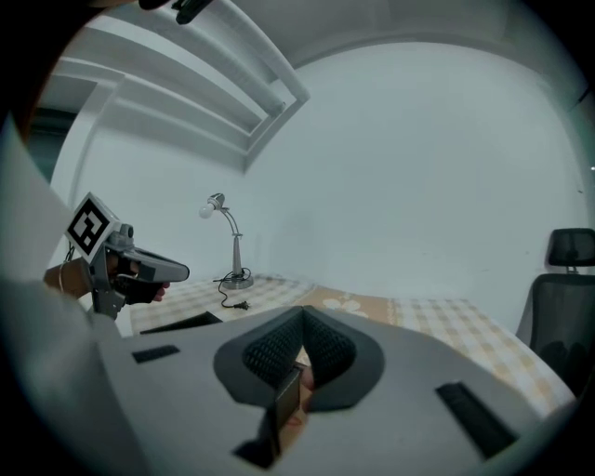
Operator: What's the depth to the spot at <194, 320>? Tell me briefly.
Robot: The scene depth at the spot at <194, 320> is 181 mm.
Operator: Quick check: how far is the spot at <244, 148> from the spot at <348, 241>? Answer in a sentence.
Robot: From the spot at <244, 148> to the spot at <348, 241> it is 1010 mm.
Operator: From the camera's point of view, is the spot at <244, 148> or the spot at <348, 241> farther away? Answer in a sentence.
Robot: Comparing the spot at <348, 241> with the spot at <244, 148>, the object at greater depth is the spot at <244, 148>.
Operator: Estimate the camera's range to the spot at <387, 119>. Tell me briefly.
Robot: The depth of the spot at <387, 119> is 471 mm.
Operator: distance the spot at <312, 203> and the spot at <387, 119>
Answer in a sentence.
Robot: distance from the spot at <312, 203> to the spot at <387, 119> is roughly 543 mm
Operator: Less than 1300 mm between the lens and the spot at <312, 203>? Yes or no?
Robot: yes
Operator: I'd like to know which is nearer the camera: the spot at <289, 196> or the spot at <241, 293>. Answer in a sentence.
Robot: Comparing how far the spot at <289, 196> and the spot at <241, 293> are from the camera, the nearer is the spot at <241, 293>.
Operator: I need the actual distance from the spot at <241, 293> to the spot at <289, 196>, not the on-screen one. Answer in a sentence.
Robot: The direct distance between the spot at <241, 293> and the spot at <289, 196> works out to 522 mm.
